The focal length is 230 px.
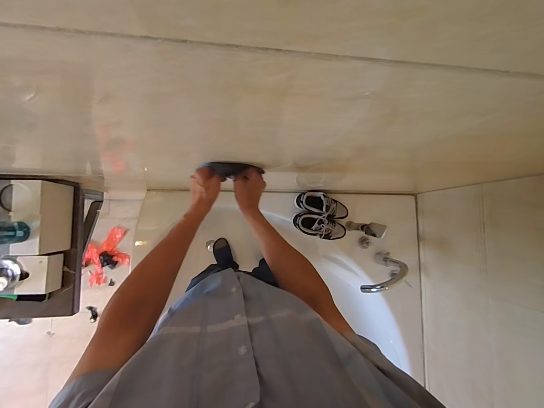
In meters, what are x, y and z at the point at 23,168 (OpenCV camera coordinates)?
(-0.776, -0.111, 0.724)

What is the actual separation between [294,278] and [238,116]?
0.99 meters

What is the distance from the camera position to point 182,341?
0.973 ft

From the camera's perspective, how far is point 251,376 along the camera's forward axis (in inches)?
9.34

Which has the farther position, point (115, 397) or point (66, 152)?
point (66, 152)

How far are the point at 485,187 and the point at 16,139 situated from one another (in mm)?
1587

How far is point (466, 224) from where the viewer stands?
38.02 inches

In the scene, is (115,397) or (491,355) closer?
(115,397)

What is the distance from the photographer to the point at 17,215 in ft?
2.33

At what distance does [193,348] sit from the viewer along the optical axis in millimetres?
283

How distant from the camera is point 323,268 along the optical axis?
129.8 cm

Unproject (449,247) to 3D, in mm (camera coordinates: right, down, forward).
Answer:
(809, 199, 1057)

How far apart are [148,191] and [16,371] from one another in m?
1.56

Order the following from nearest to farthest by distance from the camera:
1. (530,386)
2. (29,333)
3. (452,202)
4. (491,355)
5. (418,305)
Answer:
(530,386) → (491,355) → (452,202) → (418,305) → (29,333)

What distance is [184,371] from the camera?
0.811 ft

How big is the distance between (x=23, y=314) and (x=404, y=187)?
1697 millimetres

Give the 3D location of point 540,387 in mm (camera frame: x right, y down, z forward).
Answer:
(805, 552, 696)

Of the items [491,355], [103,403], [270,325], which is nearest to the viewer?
[103,403]

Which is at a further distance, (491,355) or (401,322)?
(401,322)

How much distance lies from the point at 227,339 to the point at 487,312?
1011 mm

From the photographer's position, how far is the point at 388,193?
1.35 metres

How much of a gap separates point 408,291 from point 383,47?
1312 millimetres

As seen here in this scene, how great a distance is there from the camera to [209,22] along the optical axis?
6.64 inches
